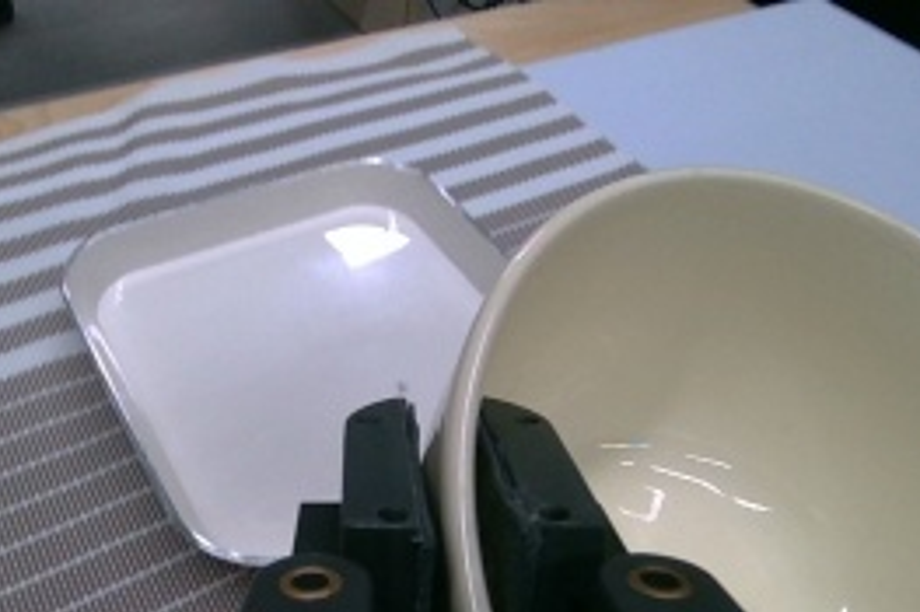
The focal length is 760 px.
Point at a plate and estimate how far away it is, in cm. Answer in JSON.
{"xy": [274, 306], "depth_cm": 27.9}
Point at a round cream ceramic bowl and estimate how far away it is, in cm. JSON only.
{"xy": [823, 414], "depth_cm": 12.8}
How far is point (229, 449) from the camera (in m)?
0.237
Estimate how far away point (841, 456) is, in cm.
12.9
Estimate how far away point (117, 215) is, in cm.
30.5
